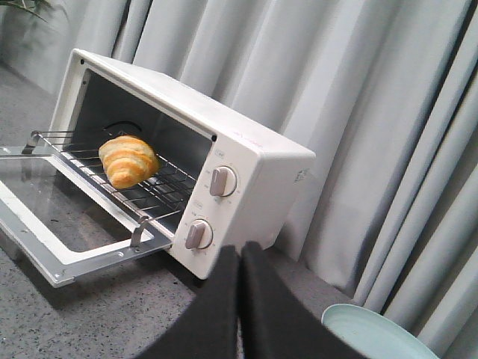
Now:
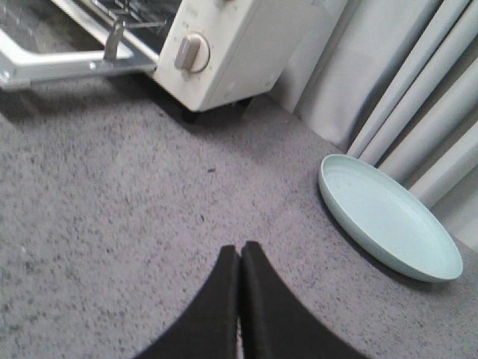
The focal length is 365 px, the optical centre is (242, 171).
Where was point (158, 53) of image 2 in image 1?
[174, 232]
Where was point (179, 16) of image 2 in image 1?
[189, 207]
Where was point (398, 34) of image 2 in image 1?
[377, 189]
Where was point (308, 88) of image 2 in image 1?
[309, 237]
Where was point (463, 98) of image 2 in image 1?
[447, 241]
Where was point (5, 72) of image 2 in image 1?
[55, 275]
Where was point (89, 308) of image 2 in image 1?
out of view
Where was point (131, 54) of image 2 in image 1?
[152, 236]
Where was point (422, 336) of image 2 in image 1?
out of view
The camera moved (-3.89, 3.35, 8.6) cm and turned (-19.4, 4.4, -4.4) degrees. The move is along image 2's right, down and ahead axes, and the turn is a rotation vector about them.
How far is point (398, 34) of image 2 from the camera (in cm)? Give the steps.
Match in image 1: (377, 189)
Lens distortion: small
With the camera's turn undone = (377, 189) rotated by (19.4, -4.4, 4.4) degrees = (353, 73)
Parallax in x = 353 - 398 = -45 px
Pixels from centre = 353 - 242 = 111 px
Depth = (focal length * move right - pixels from centre * move ahead) / parallax = (365 * (-3.89) - 111 * 8.6) / (-45) = (-1419.85 - 954.6) / (-45) = -2374.45 / (-45) = 52.8 cm
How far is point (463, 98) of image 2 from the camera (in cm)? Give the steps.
Match in image 1: (447, 241)
Lens distortion: small
With the camera's turn undone = (447, 241) rotated by (19.4, -4.4, 4.4) degrees = (408, 130)
Parallax in x = 408 - 463 = -55 px
Pixels from centre = 408 - 242 = 166 px
Depth = (focal length * move right - pixels from centre * move ahead) / parallax = (365 * (-3.89) - 166 * 8.6) / (-55) = (-1419.85 - 1427.6) / (-55) = -2847.45 / (-55) = 51.8 cm
